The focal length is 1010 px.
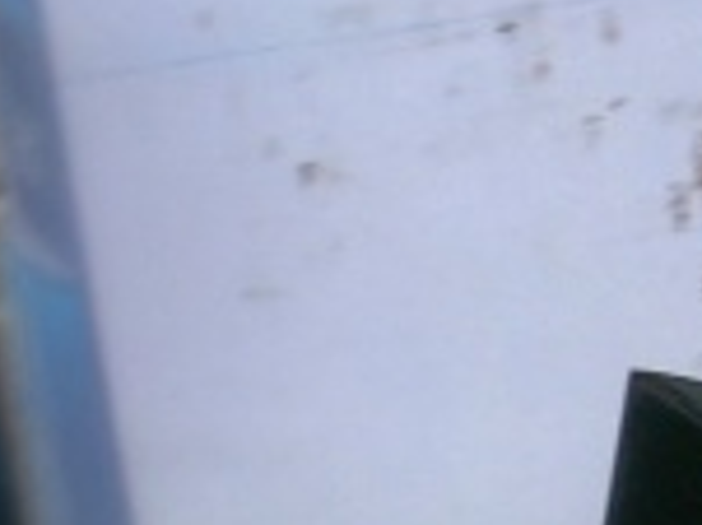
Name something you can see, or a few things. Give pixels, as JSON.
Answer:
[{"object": "box wall", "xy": [34, 262]}]

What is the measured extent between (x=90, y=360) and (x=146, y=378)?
1.22 inches

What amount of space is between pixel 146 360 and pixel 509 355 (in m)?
0.12

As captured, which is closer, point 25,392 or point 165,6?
point 25,392

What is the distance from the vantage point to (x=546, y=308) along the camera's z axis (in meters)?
0.34

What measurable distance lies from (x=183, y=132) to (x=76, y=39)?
0.04 meters

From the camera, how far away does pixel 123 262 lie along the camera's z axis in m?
0.32

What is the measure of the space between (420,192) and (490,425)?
79mm

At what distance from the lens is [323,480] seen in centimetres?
33.3

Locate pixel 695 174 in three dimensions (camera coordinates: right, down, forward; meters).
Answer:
(0.105, -0.027, 0.353)

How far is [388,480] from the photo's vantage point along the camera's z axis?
0.34 meters

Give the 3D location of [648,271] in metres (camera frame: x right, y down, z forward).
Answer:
(0.091, 0.004, 0.350)

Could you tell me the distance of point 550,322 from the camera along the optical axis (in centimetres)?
34.5

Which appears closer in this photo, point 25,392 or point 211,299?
point 25,392

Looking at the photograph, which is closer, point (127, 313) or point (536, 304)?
point (127, 313)

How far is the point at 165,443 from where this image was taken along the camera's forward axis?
324 millimetres

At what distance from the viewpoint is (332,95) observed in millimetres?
333

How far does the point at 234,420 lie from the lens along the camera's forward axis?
0.33 metres
